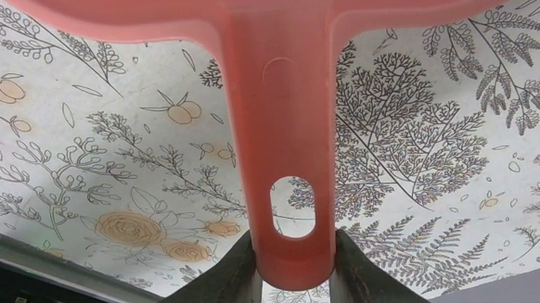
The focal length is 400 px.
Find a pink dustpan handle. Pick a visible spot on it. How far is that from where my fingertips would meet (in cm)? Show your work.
Where the fingertips would meet: pixel (295, 236), depth ~ 14.9 cm
Pink dustpan handle: pixel (278, 55), depth ~ 8.9 cm
Forward = object depth - fingertip depth = 8.9 - 14.9 = -6.0 cm
Right of the fingertips ~ -0.3 cm
Down from the fingertips ~ -4.8 cm
Total distance = sqrt(forward**2 + right**2 + down**2) = sqrt((-6.0)**2 + (-0.3)**2 + (-4.8)**2) = 7.7 cm
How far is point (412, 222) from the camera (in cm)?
25.1
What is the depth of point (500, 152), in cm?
20.2
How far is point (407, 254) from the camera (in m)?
0.28
